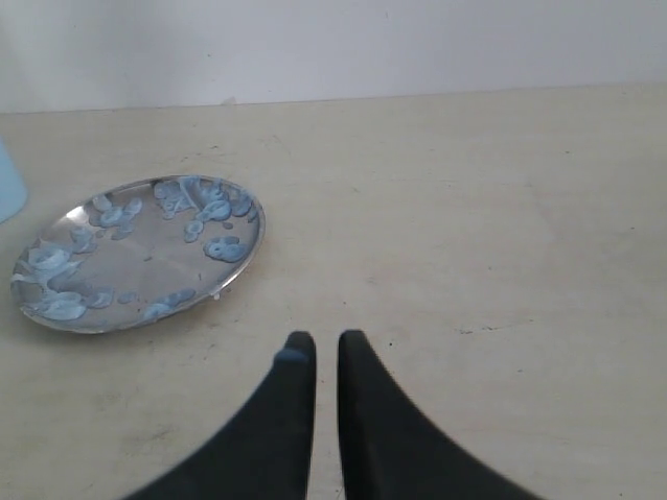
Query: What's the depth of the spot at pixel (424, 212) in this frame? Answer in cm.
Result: 45.2 cm
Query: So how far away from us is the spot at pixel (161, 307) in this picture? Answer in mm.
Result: 380 mm
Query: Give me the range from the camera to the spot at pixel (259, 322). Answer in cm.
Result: 36.7 cm
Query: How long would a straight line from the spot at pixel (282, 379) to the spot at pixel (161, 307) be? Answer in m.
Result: 0.311 m
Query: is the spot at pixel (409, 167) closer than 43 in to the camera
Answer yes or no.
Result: Yes
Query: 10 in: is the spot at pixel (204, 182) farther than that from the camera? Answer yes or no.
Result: Yes
